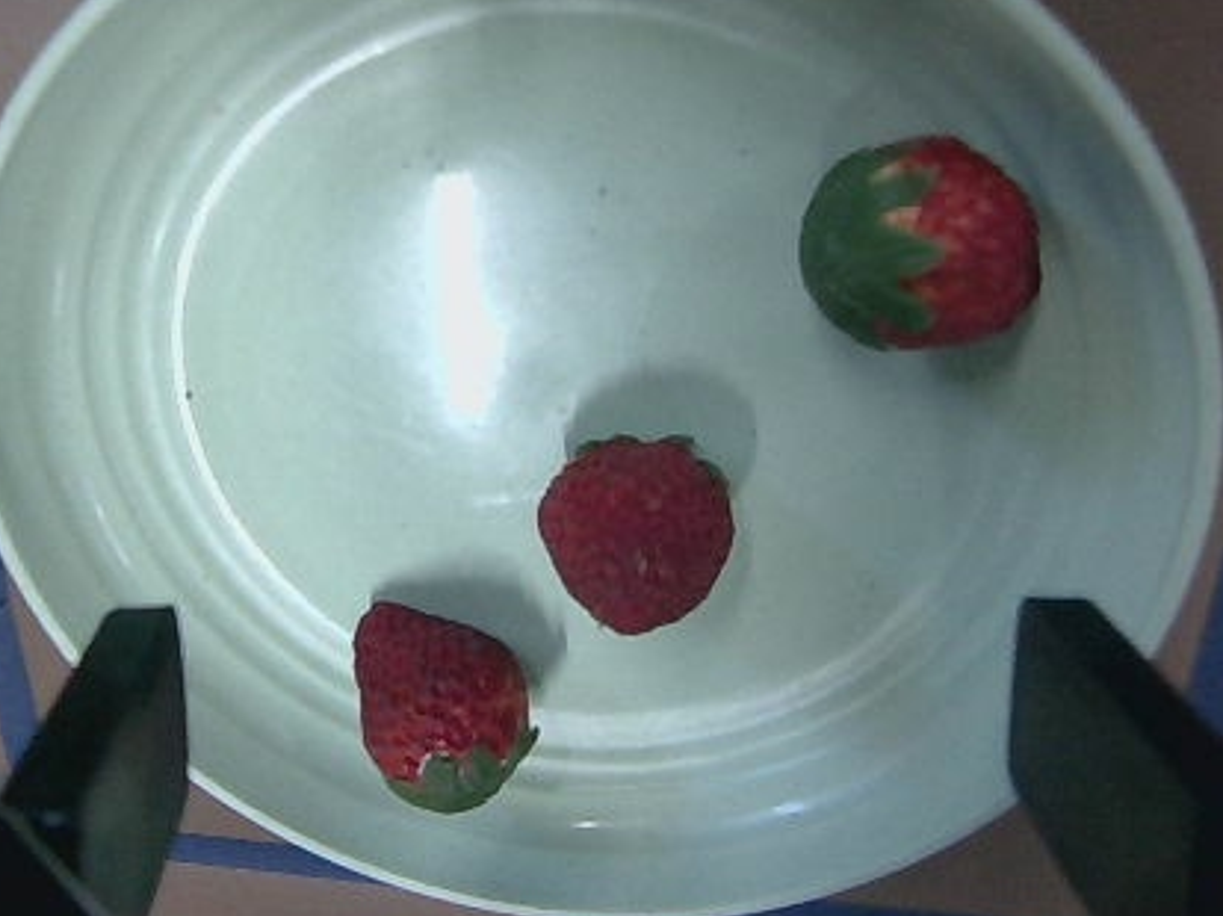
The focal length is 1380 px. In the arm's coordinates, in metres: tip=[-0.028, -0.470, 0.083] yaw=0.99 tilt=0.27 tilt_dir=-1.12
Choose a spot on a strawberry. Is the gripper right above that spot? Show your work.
Strawberry: pixel (917, 229)
Where the gripper would land: (640, 348)
Error right in the picture ≈ 0.038 m
Error up in the picture ≈ 0.031 m
Picture right, in the arm's axes = (cos(yaw), sin(yaw)) = (cos(0.99), sin(0.99)) = (0.549, 0.836)
Picture up, in the arm's axes = (-sin(yaw), cos(yaw)) = (-0.836, 0.549)
Move = error right · picture right + error up · picture up = 0.038 · (0.549, 0.836) + 0.031 · (-0.836, 0.549) = (-0.005, 0.049) m
New position = tip + move = (-0.028, -0.470) + (-0.005, 0.049) = (-0.033, -0.421) m
Length of the move = √((-0.005)² + 0.049²) = 0.049 m
Lined up (within 0.02 m)? 0.049 ≥ 0.02, so no
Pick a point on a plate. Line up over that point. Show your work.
Plate: pixel (403, 184)
Where the gripper would land: (640, 348)
Error right in the picture ≈ -0.038 m
Error up in the picture ≈ 0.028 m
Picture right, in the arm's axes = (cos(yaw), sin(yaw)) = (cos(0.99), sin(0.99)) = (0.549, 0.836)
Picture up, in the arm's axes = (-sin(yaw), cos(yaw)) = (-0.836, 0.549)
Move = error right · picture right + error up · picture up = -0.038 · (0.549, 0.836) + 0.028 · (-0.836, 0.549) = (-0.044, -0.016) m
New position = tip + move = (-0.028, -0.470) + (-0.044, -0.016) = (-0.072, -0.486) m
Length of the move = √((-0.044)² + (-0.016)²) = 0.047 m
Lined up before moving (within 0.02 m)? 0.047 ≥ 0.02, so no
